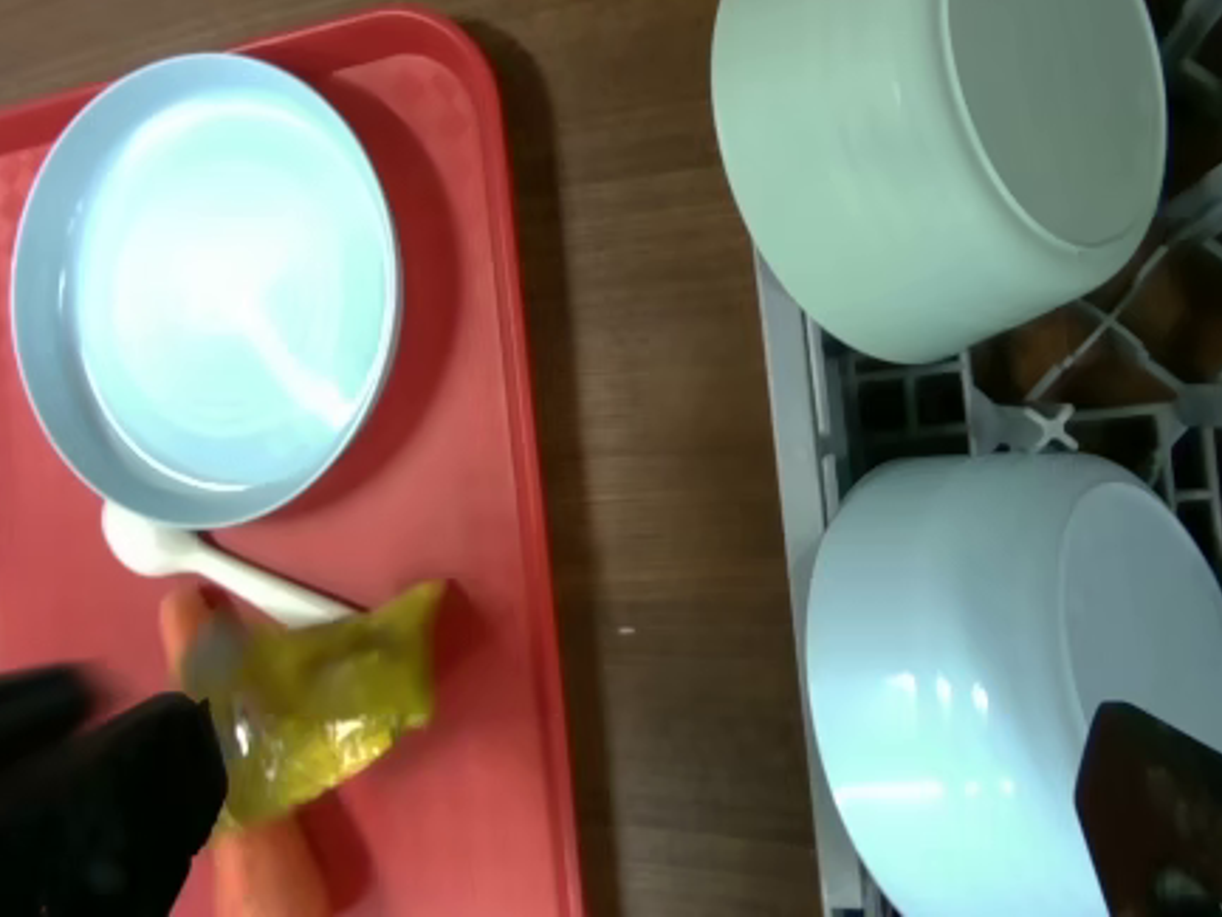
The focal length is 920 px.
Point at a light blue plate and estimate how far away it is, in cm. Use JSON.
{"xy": [207, 249], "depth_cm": 37.2}
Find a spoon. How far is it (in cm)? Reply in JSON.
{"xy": [156, 548], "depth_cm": 37.3}
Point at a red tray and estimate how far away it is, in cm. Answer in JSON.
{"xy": [444, 828], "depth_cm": 34.7}
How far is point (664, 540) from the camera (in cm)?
32.3
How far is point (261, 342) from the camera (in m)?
0.366
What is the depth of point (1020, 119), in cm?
18.2
